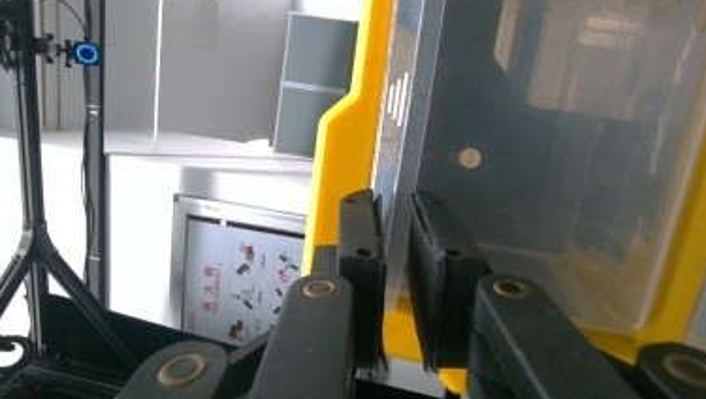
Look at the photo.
Could you check which is nearer to the camera, the spot at pixel <386, 63> or the spot at pixel <14, 12>?
=> the spot at pixel <386, 63>
how far away is the spot at pixel <245, 204> from the camera in this shot
=> 1.36 m
I'd like the distance from the camera to the spot at pixel <191, 168>.
=> 1.37 m
